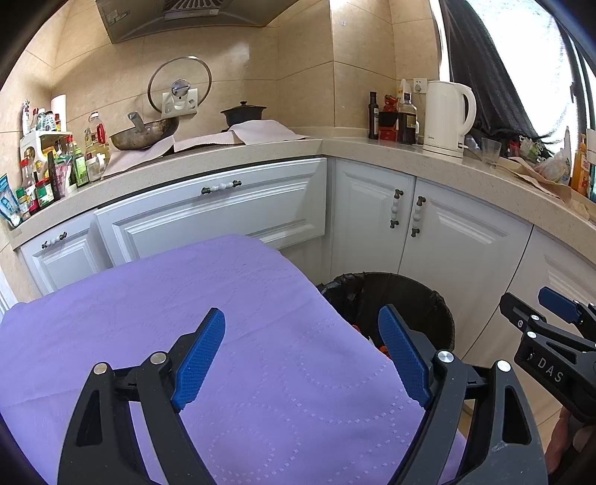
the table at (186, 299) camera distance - 31.0 cm
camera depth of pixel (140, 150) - 62.6 cm
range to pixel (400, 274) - 68.4 cm
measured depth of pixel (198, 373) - 7.7 cm
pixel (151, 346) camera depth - 22.9 cm
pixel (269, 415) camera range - 17.0 cm
